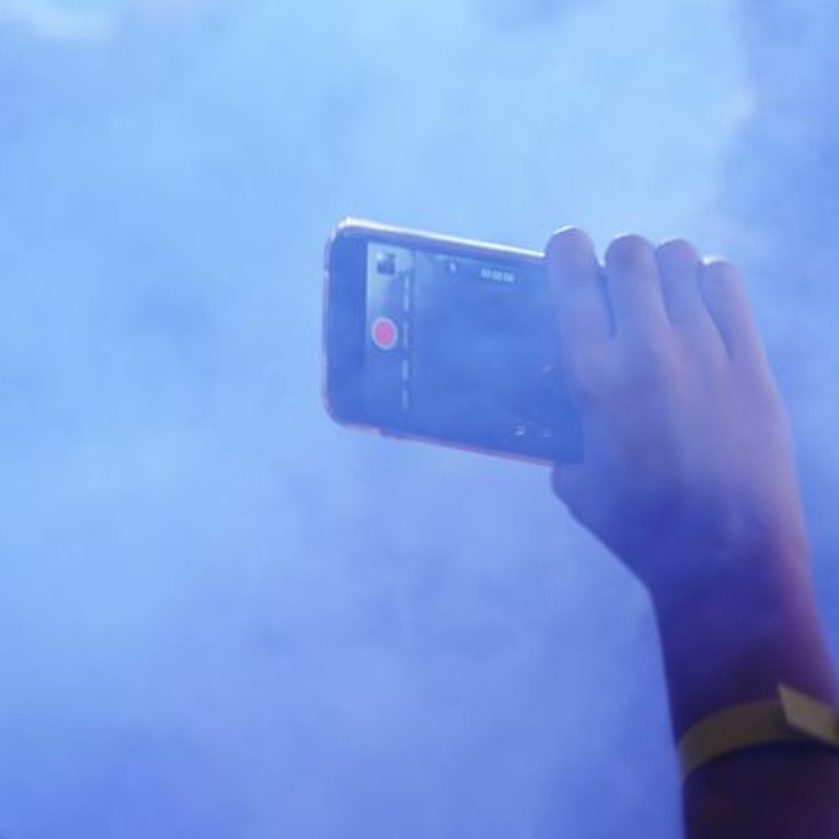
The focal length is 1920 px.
Between the smartphone and the wristwatch, what's closest to the camera?

wristwatch

